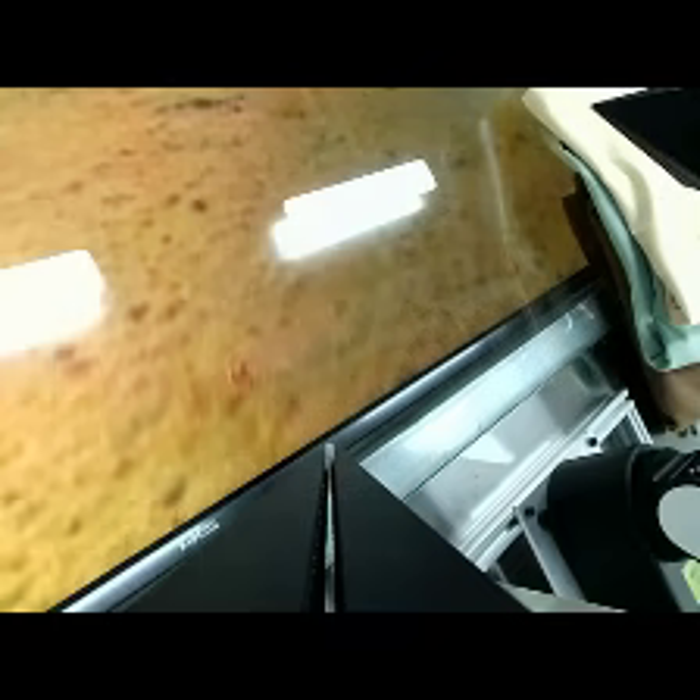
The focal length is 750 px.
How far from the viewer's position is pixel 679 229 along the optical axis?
0.745 m

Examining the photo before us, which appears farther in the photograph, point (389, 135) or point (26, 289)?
point (389, 135)

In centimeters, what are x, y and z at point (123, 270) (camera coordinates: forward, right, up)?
(44.9, -12.1, 5.5)

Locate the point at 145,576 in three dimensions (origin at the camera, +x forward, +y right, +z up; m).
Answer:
(0.409, -0.099, -0.117)

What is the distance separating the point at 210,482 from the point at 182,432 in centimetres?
3.5

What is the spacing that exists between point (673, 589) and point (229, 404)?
0.339 meters

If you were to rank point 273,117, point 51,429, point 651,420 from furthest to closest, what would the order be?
point 651,420 → point 273,117 → point 51,429

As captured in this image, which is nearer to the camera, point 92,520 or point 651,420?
point 92,520

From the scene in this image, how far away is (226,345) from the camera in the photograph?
484mm

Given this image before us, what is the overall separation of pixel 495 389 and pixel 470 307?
7.9 cm

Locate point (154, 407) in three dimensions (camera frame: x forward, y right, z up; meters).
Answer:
(0.439, -0.100, -0.027)

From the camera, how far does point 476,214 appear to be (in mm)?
711

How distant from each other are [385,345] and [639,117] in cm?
41.6

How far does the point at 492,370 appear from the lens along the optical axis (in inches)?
25.06

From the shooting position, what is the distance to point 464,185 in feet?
2.327

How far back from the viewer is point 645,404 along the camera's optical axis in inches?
31.06

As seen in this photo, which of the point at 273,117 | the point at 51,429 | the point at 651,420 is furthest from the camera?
the point at 651,420

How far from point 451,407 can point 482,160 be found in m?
0.285

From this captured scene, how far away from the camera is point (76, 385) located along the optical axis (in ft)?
1.350

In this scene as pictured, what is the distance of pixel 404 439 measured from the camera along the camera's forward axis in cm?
54.6

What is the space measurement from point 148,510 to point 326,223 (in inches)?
10.37

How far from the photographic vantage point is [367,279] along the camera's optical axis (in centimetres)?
59.2

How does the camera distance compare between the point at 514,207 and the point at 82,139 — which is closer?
the point at 82,139
